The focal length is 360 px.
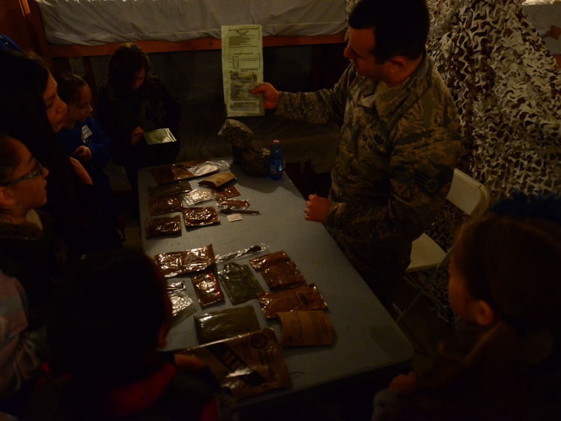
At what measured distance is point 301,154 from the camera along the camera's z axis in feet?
12.0

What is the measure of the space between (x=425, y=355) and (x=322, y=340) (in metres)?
1.39

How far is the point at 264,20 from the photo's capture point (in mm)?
3028

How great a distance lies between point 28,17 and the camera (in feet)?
8.74

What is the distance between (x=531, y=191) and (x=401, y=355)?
49.0 inches

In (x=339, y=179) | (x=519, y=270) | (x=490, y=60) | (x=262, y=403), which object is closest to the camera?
(x=519, y=270)

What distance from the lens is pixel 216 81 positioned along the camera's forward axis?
4.05 metres

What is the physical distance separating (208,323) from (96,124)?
1667 millimetres

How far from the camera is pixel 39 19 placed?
2.63 metres

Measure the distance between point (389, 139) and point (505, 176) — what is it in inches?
39.8

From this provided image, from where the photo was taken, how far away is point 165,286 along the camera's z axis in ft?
2.95

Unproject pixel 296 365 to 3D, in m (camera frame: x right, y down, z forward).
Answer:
(0.05, 0.50, 1.17)

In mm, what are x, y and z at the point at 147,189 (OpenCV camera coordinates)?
(-763, -119, 2061)

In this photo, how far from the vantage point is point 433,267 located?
2294 millimetres

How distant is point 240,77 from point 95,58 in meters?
2.33

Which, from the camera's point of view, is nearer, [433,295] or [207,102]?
[433,295]

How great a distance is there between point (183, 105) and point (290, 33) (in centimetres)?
149

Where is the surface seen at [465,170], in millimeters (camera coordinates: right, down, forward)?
(1182, -255, 2375)

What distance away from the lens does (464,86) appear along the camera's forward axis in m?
2.25

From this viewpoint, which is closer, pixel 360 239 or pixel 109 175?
pixel 360 239

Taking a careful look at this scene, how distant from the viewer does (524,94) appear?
6.15 ft

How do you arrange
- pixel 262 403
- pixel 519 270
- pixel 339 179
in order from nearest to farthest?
pixel 519 270 < pixel 262 403 < pixel 339 179

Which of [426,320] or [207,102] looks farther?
[207,102]
